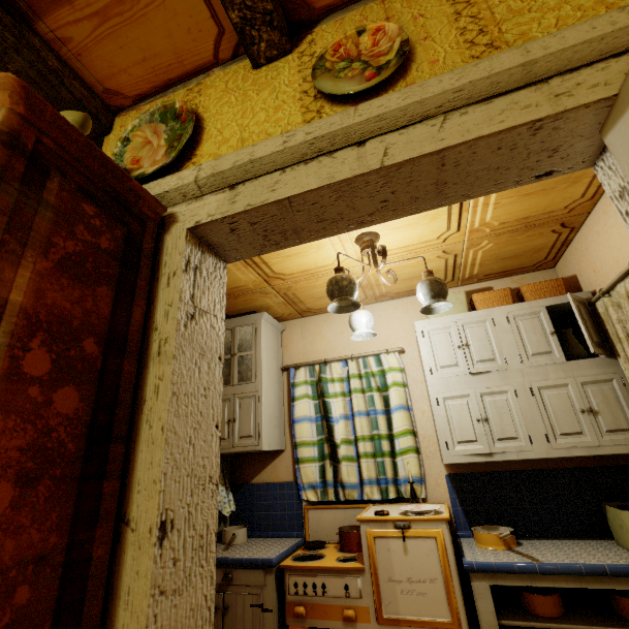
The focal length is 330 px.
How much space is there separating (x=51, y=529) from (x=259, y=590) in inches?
94.4

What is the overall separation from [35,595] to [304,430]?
2804 mm

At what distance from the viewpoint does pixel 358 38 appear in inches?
41.0

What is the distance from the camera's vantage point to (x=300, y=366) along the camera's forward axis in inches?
136

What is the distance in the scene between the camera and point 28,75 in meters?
1.17

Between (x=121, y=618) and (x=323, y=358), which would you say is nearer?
(x=121, y=618)

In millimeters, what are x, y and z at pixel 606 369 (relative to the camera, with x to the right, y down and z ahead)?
(2022, 376, 2332)

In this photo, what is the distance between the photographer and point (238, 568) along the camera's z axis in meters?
2.47

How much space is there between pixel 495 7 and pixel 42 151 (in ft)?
4.05

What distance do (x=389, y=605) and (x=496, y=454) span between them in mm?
1195

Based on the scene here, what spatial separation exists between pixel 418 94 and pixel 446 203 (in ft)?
0.98

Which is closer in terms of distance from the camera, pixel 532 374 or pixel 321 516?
pixel 532 374

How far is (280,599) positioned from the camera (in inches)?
95.0

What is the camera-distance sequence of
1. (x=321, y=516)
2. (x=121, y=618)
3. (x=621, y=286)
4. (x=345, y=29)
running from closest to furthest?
(x=121, y=618) < (x=345, y=29) < (x=621, y=286) < (x=321, y=516)

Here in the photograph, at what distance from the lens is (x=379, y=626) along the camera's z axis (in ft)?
6.95

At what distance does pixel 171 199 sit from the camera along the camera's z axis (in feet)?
3.36

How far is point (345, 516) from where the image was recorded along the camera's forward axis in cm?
290

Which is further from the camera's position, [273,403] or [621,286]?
[273,403]

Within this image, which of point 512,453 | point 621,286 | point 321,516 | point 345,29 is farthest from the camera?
point 321,516

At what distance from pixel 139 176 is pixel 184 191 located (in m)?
0.27

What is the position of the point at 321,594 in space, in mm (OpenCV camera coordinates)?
(47, 1885, 2259)

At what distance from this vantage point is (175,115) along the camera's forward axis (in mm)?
1232

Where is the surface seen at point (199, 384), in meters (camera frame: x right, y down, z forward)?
(-0.31, 0.19, 0.90)
